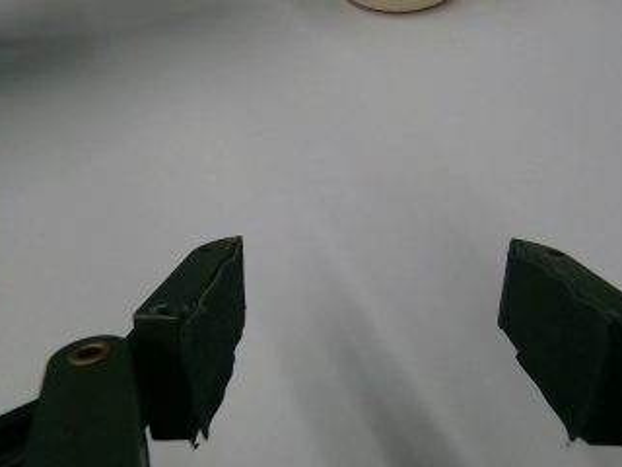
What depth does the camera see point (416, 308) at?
7.0 in
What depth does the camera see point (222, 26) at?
12.8 in
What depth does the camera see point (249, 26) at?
12.6 in
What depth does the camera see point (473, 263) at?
7.4 in
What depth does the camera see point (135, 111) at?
11.0 in
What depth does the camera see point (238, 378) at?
6.8 in
